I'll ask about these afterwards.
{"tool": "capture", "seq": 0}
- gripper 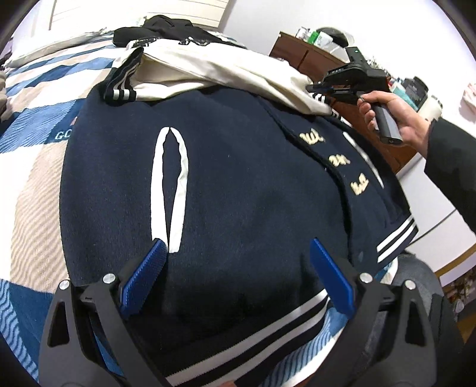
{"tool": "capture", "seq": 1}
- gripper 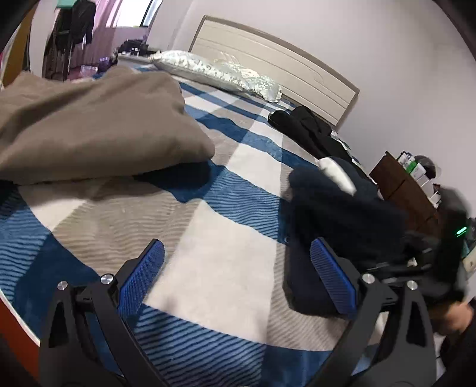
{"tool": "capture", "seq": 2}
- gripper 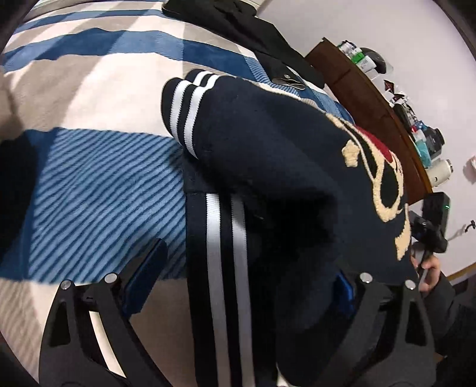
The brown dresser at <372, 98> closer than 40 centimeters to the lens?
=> No
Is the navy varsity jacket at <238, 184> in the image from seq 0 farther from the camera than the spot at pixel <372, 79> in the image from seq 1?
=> No
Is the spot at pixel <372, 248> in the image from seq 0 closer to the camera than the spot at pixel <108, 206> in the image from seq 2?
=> No
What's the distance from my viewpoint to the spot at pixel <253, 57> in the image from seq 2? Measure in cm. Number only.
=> 42.2
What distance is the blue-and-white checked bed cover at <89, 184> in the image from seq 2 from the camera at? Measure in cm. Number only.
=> 12.0
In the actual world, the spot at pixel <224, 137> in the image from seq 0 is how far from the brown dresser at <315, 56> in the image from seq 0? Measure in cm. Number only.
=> 114.9
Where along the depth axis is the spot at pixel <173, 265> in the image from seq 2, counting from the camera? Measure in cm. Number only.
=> 13.6
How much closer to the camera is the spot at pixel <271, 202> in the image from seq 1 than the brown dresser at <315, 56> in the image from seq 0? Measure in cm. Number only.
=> 46.9
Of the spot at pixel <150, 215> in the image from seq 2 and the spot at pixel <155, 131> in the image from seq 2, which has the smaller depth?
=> spot at pixel <150, 215> in the image from seq 2
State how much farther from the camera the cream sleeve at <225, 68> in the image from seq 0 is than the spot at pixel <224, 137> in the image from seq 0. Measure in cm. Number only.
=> 5.8
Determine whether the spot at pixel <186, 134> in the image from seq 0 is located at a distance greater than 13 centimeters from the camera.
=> Yes
